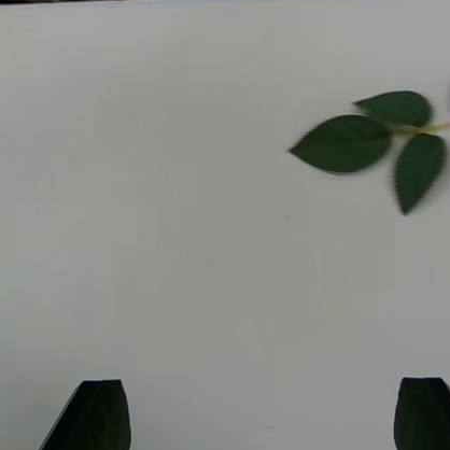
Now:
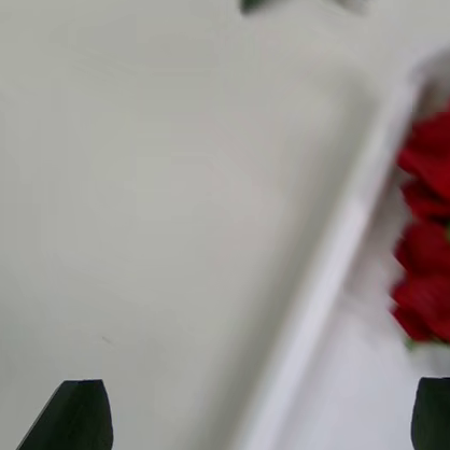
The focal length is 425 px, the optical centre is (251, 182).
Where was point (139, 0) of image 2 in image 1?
[297, 225]
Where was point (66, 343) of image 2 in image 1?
out of view
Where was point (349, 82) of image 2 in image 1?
out of view
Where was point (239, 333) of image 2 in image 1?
out of view
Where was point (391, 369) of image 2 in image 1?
out of view
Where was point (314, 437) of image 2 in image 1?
out of view
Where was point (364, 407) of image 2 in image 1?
out of view
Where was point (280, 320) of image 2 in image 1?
out of view
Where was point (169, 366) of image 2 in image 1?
out of view
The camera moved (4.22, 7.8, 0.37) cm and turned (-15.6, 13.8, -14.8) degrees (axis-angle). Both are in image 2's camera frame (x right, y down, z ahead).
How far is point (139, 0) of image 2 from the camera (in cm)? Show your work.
Match in image 1: (297, 225)
Lens distortion: small
Without the rotation = (297, 225) rotated by (15.6, -13.8, 14.8) degrees = (197, 106)
Disparity in y = 106 − 0 = 106 px
Pixels from centre = 106 − 182 = -76 px
Depth = (focal length × move down − pixels from centre × move ahead) / disparity = (425 × 7.8 − (-76) × 0.37) / 106 = (3315 − (-28.12)) / 106 = 3343.12 / 106 = 31.5 cm
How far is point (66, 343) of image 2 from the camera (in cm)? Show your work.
Match in image 1: out of view, so can't triangulate
Estimated depth ≈ 26.8 cm
